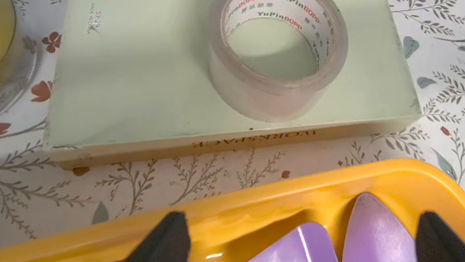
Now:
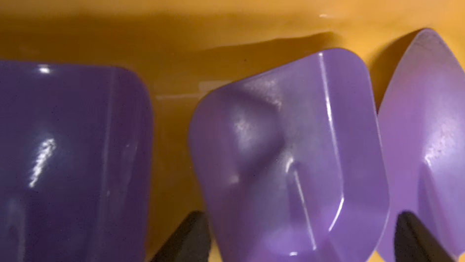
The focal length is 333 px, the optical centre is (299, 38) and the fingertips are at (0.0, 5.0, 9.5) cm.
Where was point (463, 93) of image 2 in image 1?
[398, 229]
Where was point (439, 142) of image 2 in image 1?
out of view
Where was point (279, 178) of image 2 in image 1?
out of view
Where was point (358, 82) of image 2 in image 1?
[323, 242]
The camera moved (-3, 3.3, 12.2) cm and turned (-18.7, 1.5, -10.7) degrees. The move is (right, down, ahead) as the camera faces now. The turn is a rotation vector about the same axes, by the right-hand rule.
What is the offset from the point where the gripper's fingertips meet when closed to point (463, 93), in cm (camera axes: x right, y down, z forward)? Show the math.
In image 1: (398, 229)
Lens distortion: small
Without the rotation = (398, 229) rotated by (18.7, -1.5, 10.7) degrees = (354, 115)
Shift in x = 354 - 463 = -109 px
Pixels from centre = 354 - 299 = 55 px
Depth = (focal length * move right - pixels from centre * move ahead) / shift = (333 * (-3) - 55 * 12.2) / (-109) = (-999 - 671) / (-109) = -1670 / (-109) = 15.3 cm
Right of the camera = (x - centre x) * depth / focal length = (463 - 299) * 15.3 / 333 = 7.5 cm
Down from the camera = (y - centre y) * depth / focal length = (93 - 38) * 15.3 / 333 = 2.5 cm
From the fingertips = (right, down, depth) - fingertips = (7.5, 2.5, 15.3) - (0.0, 5.0, 9.5) = (7.5, -2.5, 5.8) cm
Between the fingers? no
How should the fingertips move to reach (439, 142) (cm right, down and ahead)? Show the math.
In image 1: out of view, so can't triangulate
Depth: about 14.5 cm
Right of the camera: about 6.1 cm
Down from the camera: about 4.2 cm
From the fingertips = (right, down, depth) - fingertips = (6.1, 4.2, 14.5) - (0.0, 5.0, 9.5) = (6.1, -0.8, 5.0) cm
Between the fingers? no
